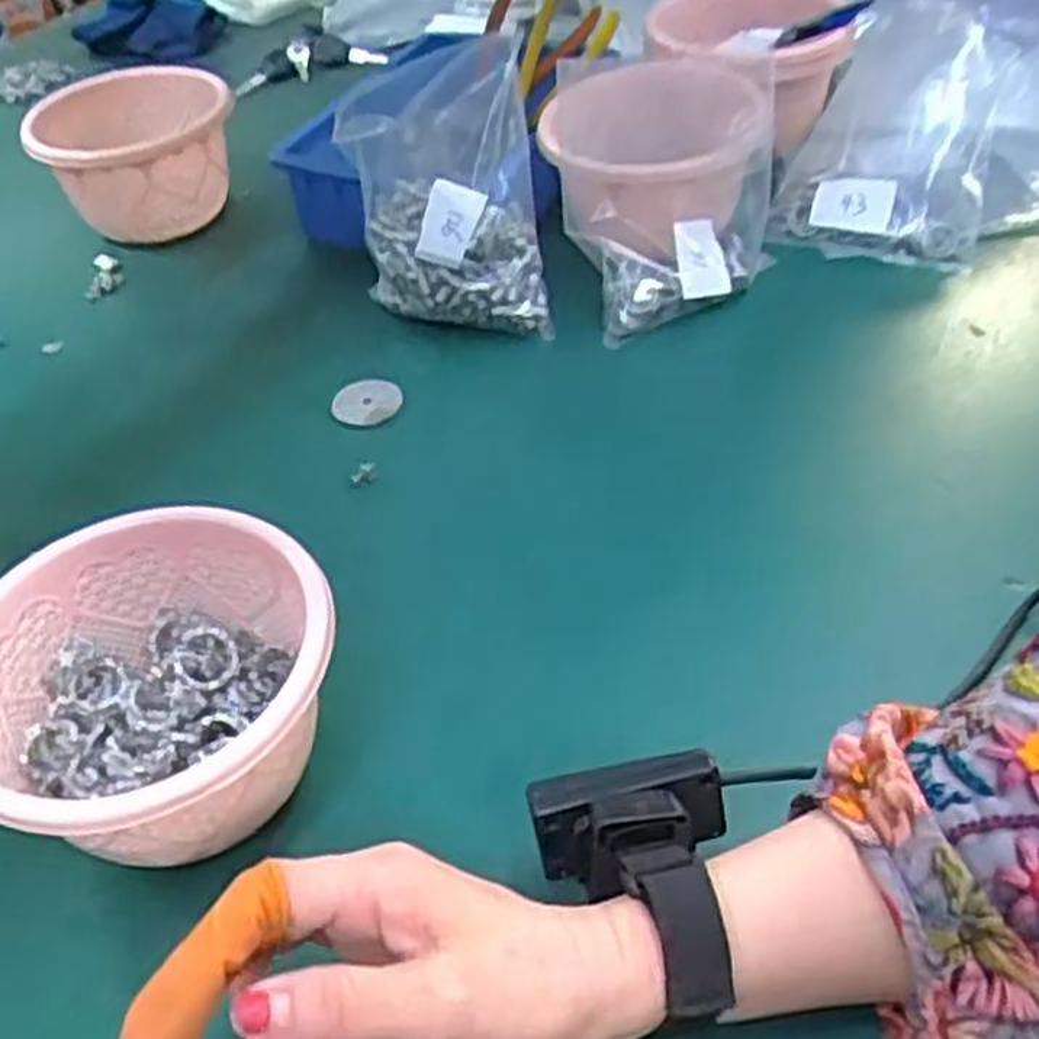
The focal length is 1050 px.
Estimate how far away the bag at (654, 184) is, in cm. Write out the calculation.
Opposite edges: (646, 59), (646, 332)
Real size ≈ 18.7 cm
Size in pixels = 332 − 59 = 273 px
Distance from the camera = focal length × real size ÷ size in pixels = 1050 × 18.7 ÷ 273 = 71.9 cm
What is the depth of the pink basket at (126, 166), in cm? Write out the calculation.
Opposite edges: (23, 149), (228, 149)
Real size ≈ 16.0 cm
Size in pixels = 228 − 23 = 205 px
Distance from the camera = focal length × real size ÷ size in pixels = 1050 × 16.0 ÷ 205 = 82.0 cm
